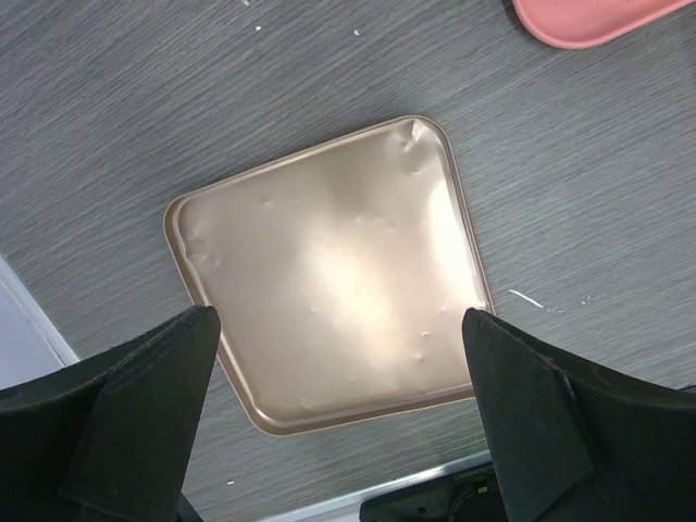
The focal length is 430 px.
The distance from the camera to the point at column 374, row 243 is 26.8 centimeters.
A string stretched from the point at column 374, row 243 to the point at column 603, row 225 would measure 13.5 centimeters.
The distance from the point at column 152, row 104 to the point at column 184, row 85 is 2.4 centimeters.
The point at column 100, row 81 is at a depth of 25.8 centimeters.
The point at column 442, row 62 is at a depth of 23.2 centimeters.
